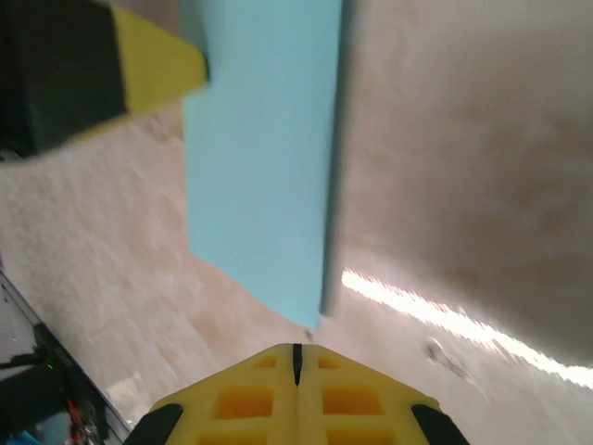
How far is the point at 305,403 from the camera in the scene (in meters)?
0.064

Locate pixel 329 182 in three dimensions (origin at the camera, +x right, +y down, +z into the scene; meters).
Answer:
(0.011, -0.016, 0.128)

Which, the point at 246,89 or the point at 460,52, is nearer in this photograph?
the point at 460,52

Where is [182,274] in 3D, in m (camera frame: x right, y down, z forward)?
(-0.065, 0.028, 0.209)

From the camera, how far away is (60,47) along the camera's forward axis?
11.9cm

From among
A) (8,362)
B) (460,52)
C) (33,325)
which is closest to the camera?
(460,52)

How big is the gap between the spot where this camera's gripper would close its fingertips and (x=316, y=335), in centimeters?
5.6

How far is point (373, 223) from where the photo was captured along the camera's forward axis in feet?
0.393

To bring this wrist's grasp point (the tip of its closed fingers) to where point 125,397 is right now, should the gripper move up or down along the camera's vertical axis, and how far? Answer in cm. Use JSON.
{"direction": "down", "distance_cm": 11.7}

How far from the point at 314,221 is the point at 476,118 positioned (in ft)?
0.210

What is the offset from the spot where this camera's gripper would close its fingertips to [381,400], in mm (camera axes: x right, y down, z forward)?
(15, -4, -28)

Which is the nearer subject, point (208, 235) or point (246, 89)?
point (246, 89)

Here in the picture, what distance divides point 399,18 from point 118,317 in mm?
289

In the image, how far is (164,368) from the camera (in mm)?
254

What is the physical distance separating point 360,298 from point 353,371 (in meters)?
0.056

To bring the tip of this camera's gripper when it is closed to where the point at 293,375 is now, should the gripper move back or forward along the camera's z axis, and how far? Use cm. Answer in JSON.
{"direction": "back", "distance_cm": 1.9}

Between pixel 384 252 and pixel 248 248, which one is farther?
pixel 248 248

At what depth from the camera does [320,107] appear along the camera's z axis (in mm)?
124

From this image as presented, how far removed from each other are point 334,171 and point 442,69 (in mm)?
45

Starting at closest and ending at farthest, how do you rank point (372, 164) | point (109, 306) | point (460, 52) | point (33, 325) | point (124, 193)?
point (460, 52), point (372, 164), point (124, 193), point (109, 306), point (33, 325)

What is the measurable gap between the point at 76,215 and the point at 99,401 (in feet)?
0.673

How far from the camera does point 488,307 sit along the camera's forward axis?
0.101 meters

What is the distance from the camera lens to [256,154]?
0.149 meters

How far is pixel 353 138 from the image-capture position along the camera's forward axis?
118 millimetres

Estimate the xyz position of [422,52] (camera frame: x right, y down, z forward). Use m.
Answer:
(0.034, -0.047, 0.099)

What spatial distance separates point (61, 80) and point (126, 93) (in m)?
0.020

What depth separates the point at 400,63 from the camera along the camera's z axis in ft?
0.338
